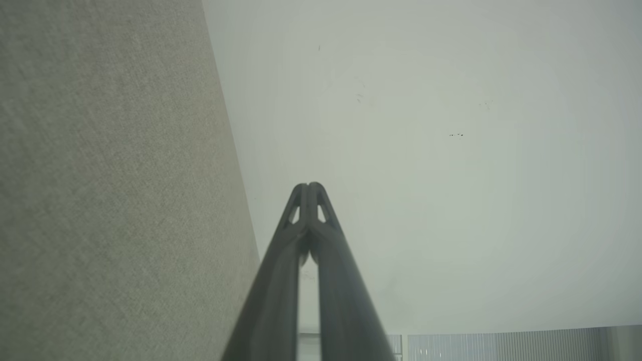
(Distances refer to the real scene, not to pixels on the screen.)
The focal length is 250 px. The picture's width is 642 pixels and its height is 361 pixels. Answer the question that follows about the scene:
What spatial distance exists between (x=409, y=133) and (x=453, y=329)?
3.197 feet

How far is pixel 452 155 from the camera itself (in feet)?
2.190

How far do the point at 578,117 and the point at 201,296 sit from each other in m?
0.900

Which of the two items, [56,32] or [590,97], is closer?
[56,32]

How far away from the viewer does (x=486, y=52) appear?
1.730 feet

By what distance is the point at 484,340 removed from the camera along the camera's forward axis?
3.387 feet

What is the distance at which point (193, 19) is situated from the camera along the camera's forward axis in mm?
295

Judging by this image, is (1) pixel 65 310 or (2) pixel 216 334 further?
(2) pixel 216 334

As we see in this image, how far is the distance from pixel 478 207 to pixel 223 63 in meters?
0.825

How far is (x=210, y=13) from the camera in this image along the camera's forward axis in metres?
0.486

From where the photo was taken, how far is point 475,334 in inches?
41.26

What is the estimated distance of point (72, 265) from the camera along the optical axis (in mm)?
133

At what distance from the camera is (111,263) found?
159mm

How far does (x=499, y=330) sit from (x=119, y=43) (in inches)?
59.05

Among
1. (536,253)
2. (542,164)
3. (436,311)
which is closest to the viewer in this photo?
(542,164)

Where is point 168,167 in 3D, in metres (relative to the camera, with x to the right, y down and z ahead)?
(-0.139, -0.002, 0.226)

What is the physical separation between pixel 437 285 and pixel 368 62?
2.944ft

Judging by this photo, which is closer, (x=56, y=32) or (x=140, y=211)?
(x=56, y=32)

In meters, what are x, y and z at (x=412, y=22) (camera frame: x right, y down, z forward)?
(0.193, -0.306, 0.501)

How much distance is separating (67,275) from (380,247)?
0.847 m

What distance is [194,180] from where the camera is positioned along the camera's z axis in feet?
0.894

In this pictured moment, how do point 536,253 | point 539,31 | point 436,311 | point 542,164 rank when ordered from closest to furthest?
point 539,31
point 542,164
point 536,253
point 436,311

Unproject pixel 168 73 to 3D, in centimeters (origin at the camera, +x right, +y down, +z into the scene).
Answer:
(-14.3, -9.2, 23.1)
